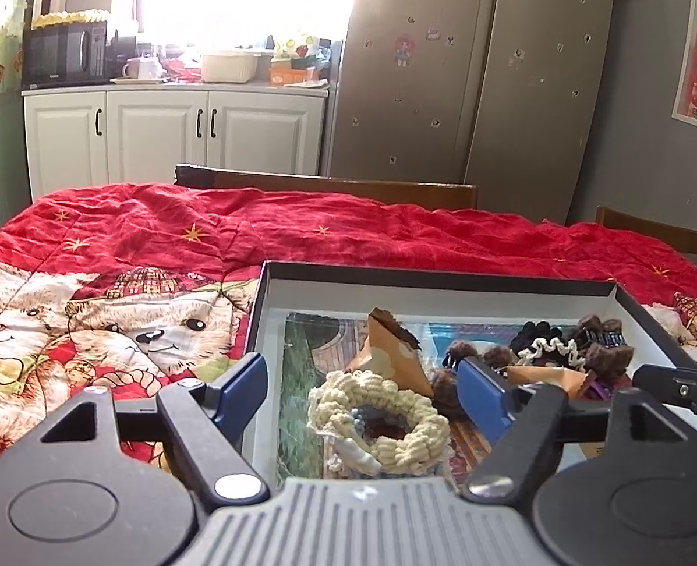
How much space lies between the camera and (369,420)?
211 millimetres

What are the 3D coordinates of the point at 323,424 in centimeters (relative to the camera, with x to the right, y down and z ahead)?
(-1.2, 6.4, 19.0)

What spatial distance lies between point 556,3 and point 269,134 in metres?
1.160

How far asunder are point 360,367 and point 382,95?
1164 millimetres

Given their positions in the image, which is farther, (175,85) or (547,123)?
(175,85)

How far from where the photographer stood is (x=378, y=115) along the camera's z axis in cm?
125.8

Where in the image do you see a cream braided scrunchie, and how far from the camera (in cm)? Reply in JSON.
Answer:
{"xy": [379, 421], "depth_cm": 21.1}

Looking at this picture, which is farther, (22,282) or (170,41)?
(170,41)

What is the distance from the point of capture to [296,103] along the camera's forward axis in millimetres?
1540

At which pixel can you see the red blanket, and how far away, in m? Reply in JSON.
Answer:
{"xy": [139, 248], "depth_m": 0.379}

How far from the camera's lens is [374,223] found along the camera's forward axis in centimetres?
48.3

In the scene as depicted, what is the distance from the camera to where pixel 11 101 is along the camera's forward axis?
137.2cm

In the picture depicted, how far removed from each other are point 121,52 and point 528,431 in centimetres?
199.9

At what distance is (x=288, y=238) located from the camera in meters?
0.428

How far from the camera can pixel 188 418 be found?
8.4 cm

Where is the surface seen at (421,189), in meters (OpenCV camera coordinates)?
(0.110, -0.142, 0.642)

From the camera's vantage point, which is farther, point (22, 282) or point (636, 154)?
point (636, 154)

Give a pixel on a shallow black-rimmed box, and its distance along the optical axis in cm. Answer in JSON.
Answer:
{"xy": [430, 279], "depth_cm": 33.3}

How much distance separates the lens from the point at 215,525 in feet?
0.166

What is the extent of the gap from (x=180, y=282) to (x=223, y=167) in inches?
55.47
